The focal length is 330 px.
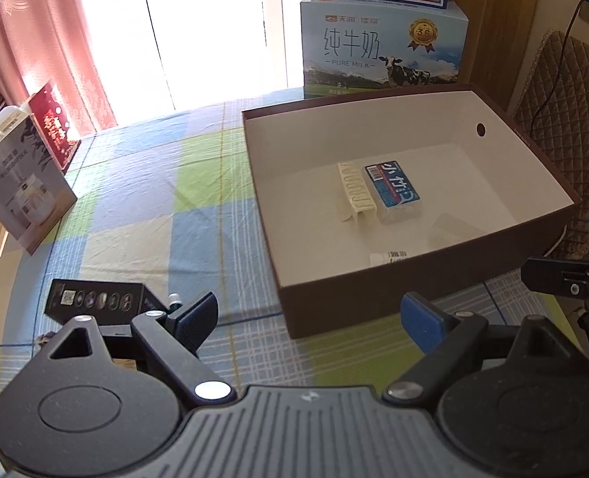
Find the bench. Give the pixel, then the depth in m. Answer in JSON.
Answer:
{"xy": [149, 218], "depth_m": 0.440}

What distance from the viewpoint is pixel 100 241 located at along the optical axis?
420mm

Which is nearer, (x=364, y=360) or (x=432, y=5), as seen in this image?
(x=364, y=360)

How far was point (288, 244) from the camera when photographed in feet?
1.309

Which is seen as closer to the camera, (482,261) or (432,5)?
(482,261)

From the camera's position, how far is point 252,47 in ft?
4.784

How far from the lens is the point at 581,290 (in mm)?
107

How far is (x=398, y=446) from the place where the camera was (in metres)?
0.047

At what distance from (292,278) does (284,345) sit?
78 millimetres

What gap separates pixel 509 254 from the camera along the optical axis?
11.80 inches

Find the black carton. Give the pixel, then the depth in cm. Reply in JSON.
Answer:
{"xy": [96, 302], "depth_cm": 27.7}

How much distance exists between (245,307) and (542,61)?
0.853m

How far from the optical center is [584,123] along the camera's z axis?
0.495 metres

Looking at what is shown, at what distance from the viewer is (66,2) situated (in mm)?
803

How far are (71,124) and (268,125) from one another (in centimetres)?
44.6

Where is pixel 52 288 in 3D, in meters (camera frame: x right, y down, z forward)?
(-0.265, 0.059, 0.286)

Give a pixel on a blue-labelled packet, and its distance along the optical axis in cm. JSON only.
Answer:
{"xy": [391, 192], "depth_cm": 39.6}

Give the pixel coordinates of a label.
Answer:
(394, 257)

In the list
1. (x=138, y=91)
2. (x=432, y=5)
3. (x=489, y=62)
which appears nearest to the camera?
(x=432, y=5)

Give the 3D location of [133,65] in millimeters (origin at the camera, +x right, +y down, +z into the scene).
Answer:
(-801, -827, 1307)

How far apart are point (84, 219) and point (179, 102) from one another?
1.382 meters
